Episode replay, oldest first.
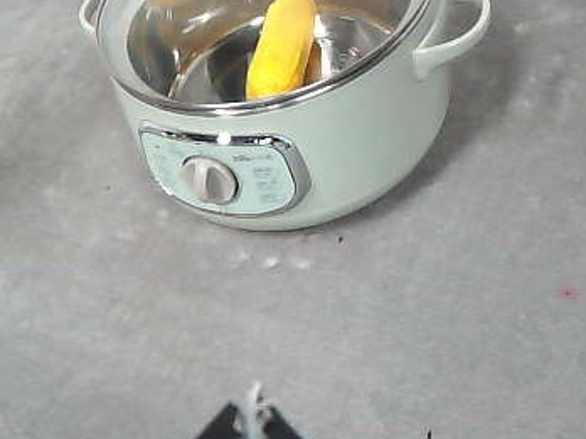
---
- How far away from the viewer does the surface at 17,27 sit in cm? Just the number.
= 81.4
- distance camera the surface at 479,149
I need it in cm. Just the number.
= 58.7
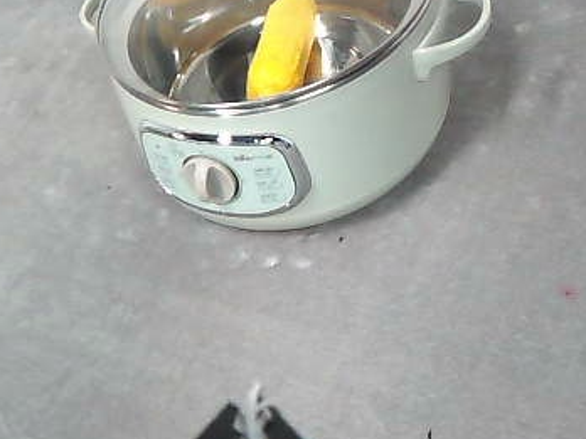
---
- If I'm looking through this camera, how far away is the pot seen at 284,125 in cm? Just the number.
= 47.2
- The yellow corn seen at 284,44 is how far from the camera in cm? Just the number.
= 52.1
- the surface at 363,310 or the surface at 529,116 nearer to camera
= surface at 363,310
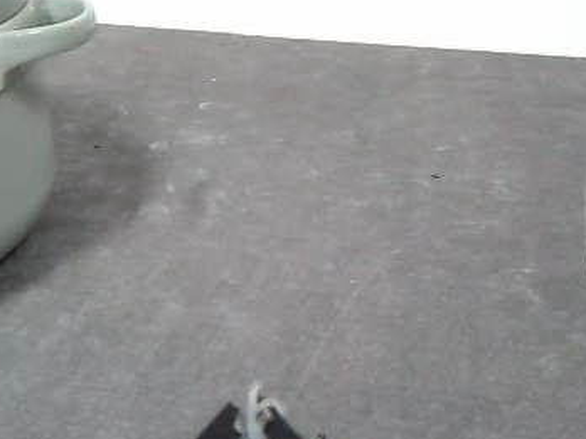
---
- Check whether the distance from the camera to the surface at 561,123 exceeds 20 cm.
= Yep
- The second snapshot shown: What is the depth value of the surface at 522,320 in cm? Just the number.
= 48.9
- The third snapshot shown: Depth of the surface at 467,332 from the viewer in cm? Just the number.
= 35.0
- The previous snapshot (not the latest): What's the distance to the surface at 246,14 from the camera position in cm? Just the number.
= 60.1
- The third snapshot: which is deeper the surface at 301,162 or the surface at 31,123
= surface at 301,162
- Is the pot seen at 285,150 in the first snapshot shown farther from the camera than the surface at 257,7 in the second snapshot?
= Nope
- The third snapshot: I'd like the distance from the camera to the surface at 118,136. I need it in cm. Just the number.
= 52.1
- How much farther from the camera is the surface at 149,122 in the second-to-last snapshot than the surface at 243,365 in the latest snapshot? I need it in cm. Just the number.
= 18.6
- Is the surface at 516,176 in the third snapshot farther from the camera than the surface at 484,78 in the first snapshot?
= Nope
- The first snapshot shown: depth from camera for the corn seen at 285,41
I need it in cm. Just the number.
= 52.4
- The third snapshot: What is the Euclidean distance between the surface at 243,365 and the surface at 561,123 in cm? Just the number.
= 36.5
